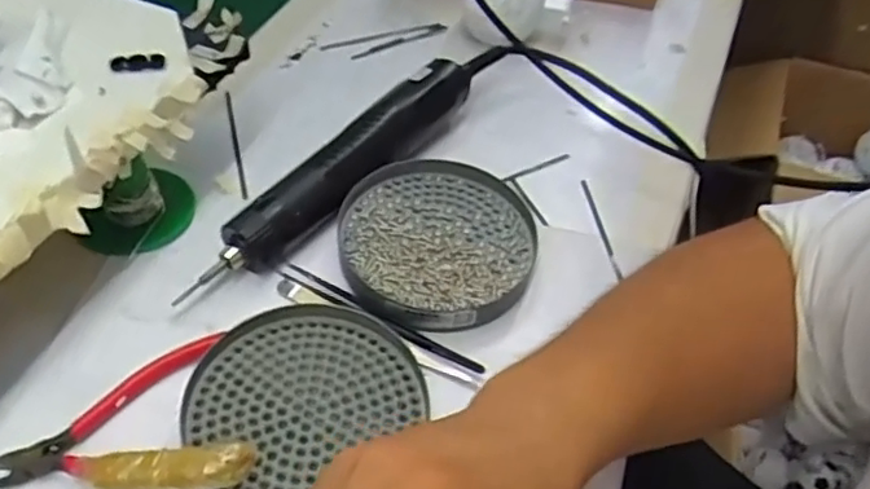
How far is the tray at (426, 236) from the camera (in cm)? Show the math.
Opposite edges: (337, 246), (538, 246)
Actual size across the view ≈ 11.7 cm
Size in pixels = 538 − 337 = 201 px
Focal length ≈ 750 px
Distance from the camera = focal length × actual size / size in pixels = 750 × 11.7 / 201 = 43.7 cm
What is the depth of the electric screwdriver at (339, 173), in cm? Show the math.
Opposite edges: (172, 304), (497, 46)
Actual size across the view ≈ 25.3 cm
Size in pixels = √((497 − 172)² + (304 − 46)²) = 415 px
Distance from the camera = focal length × actual size / size in pixels = 750 × 25.3 / 415 = 45.7 cm
